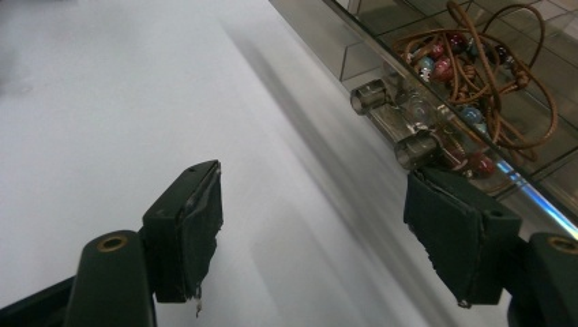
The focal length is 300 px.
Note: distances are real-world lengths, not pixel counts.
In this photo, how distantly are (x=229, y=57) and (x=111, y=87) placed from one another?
7.1 cm

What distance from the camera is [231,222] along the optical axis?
5.02 inches

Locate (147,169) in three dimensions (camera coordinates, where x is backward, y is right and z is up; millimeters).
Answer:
(-140, -67, -3)

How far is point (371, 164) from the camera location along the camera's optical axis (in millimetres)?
147

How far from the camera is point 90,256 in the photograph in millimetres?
61

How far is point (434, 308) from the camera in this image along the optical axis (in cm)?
11.3

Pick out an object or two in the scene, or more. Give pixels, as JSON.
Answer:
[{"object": "clear bar handle", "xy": [396, 123]}]

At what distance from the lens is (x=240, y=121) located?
15.8 centimetres

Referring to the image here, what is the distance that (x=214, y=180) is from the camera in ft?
0.29

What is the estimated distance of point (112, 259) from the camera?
0.06 m

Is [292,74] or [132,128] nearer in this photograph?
[132,128]

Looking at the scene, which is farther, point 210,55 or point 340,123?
point 210,55

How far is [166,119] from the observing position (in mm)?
157

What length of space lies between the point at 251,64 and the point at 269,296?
0.13m

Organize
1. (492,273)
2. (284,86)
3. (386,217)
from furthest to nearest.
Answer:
1. (284,86)
2. (386,217)
3. (492,273)

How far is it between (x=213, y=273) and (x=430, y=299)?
85 millimetres

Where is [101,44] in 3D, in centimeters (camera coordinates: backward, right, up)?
(-18.9, -12.0, 7.6)

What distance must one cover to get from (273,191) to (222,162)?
29mm
